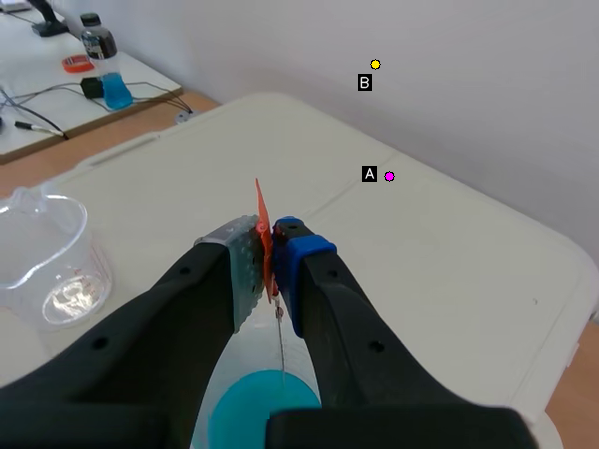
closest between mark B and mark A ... mark A
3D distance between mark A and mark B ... 0.255 m
